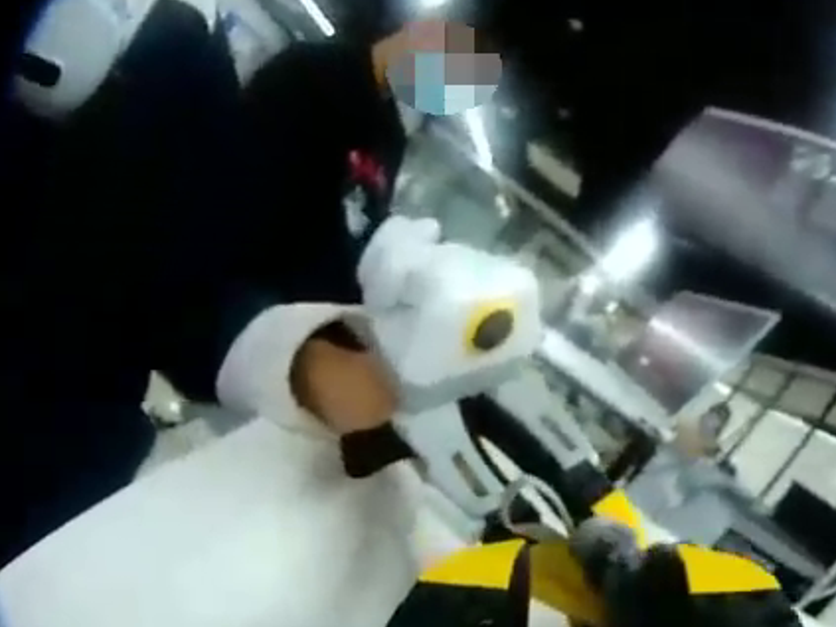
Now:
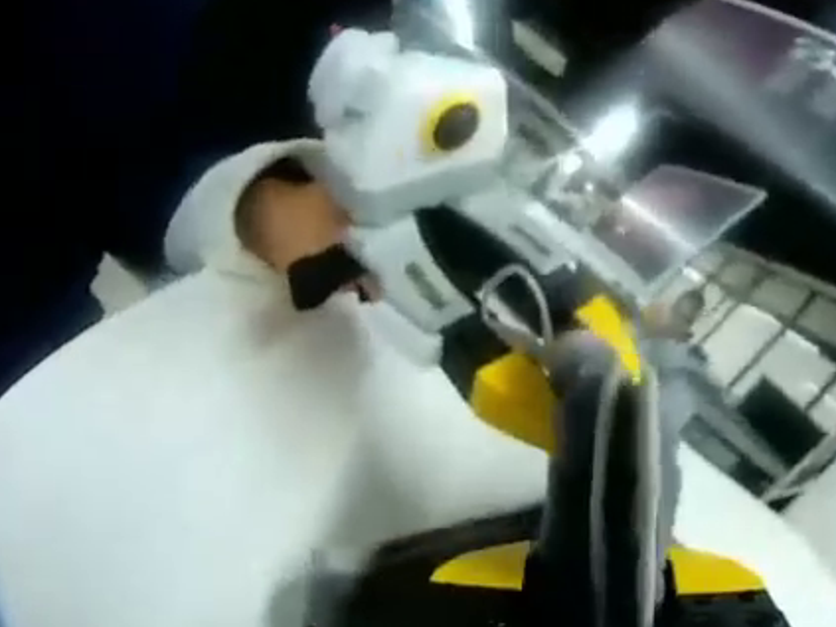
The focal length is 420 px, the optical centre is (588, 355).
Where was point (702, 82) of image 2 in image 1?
[710, 206]
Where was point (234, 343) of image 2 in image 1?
[293, 492]
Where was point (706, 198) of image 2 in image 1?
[724, 323]
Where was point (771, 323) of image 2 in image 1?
[799, 427]
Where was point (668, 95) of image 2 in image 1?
[681, 223]
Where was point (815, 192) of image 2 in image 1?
[825, 307]
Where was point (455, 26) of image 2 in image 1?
[474, 149]
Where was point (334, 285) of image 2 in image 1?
[388, 452]
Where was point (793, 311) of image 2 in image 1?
[821, 410]
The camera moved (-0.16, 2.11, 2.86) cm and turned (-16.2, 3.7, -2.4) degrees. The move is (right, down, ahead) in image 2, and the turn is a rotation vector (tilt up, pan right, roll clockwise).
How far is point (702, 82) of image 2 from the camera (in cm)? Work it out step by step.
In image 1: (710, 206)
Lens distortion: too large to triangulate
Estimated depth ≈ 63.1 cm
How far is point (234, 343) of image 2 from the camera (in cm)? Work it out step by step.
In image 1: (293, 492)
Lens distortion: too large to triangulate
Estimated depth ≈ 14.1 cm
